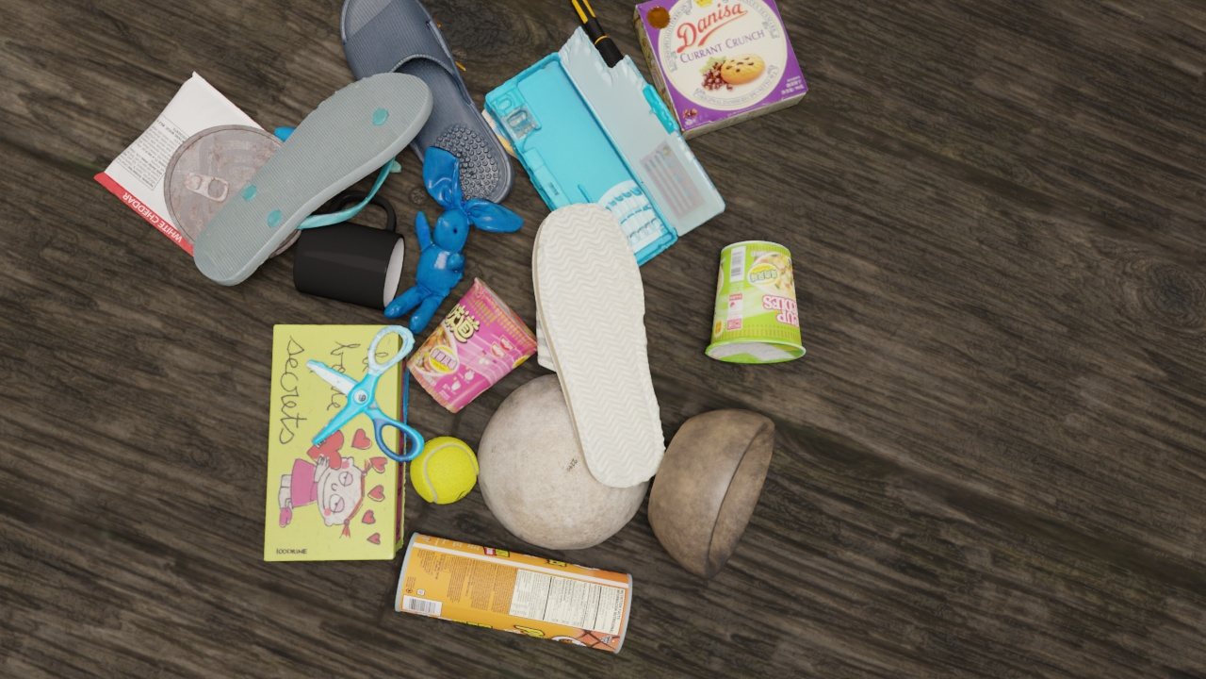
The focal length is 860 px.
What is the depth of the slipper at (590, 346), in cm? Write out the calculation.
Opposite edges: (576, 204), (615, 488)
Real size across the view ≈ 27.3 cm
Apparent size = sqrt((615 - 576)^2 + (488 - 204)^2) = 287 px
Depth = focal length * real size / apparent size = 860 * 27.3 / 287 = 81.8 cm
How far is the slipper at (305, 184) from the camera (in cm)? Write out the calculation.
Opposite edges: (195, 264), (421, 79)
Real size across the view ≈ 27.6 cm
Apparent size = sqrt((421 - 195)^2 + (264 - 79)^2) = 292 px
Depth = focal length * real size / apparent size = 860 * 27.6 / 292 = 81.3 cm
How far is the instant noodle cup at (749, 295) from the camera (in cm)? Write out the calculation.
Opposite edges: (755, 241), (755, 364)
Real size across the view ≈ 12.5 cm
Apparent size = 364 - 241 = 123 px
Depth = focal length * real size / apparent size = 860 * 12.5 / 123 = 87.4 cm
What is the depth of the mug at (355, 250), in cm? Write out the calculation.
Opposite edges: (348, 190), (348, 303)
Real size across the view ≈ 11.1 cm
Apparent size = 303 - 190 = 113 px
Depth = focal length * real size / apparent size = 860 * 11.1 / 113 = 84.5 cm
